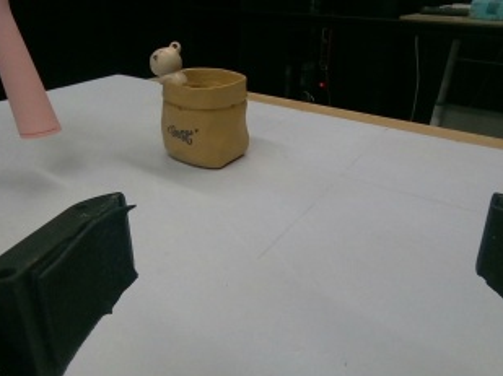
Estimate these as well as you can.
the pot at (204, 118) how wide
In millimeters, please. 76 mm
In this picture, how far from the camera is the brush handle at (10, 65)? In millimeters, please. 270 mm
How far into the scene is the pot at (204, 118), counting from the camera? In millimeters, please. 304 mm
